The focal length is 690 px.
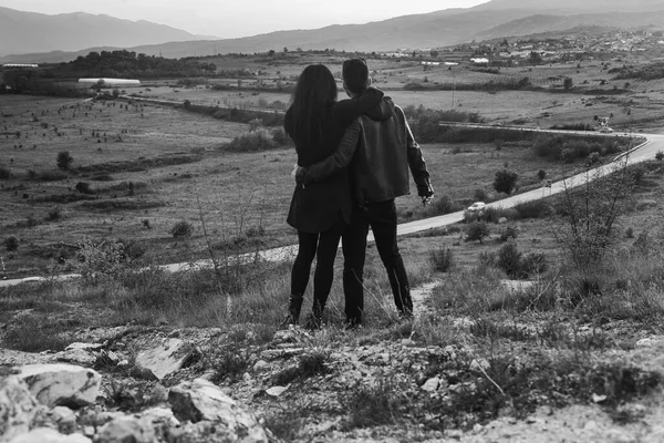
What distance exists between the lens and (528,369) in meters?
3.29

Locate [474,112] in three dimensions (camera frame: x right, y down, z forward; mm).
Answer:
(13069, -10018, 63438)

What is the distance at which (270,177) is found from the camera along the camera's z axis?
4619 centimetres

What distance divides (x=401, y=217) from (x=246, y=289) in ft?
83.3

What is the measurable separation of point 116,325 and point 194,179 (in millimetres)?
40596

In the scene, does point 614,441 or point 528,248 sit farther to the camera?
point 528,248

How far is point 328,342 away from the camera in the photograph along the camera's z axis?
167 inches

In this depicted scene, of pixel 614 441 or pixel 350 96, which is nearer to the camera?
pixel 614 441

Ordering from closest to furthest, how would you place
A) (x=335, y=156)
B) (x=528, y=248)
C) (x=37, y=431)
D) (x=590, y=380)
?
(x=37, y=431), (x=590, y=380), (x=335, y=156), (x=528, y=248)

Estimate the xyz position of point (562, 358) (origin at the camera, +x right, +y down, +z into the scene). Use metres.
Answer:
(1.11, 0.66, 3.32)

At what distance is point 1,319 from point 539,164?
123 ft

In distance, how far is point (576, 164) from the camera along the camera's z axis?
38.8 meters

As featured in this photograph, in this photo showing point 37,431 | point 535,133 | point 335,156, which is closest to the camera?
point 37,431

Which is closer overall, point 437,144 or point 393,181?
point 393,181

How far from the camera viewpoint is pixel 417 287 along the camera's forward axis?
824 centimetres

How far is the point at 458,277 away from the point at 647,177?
73.1 ft

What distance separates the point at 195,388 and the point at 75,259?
80.0 ft

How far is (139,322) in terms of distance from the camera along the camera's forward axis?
659 cm

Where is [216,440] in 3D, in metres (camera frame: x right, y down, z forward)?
(-0.44, 0.83, 2.61)

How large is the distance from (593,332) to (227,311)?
3.37 m

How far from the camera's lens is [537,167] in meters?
41.3

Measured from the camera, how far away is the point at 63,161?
167 feet

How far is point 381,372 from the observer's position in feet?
11.7
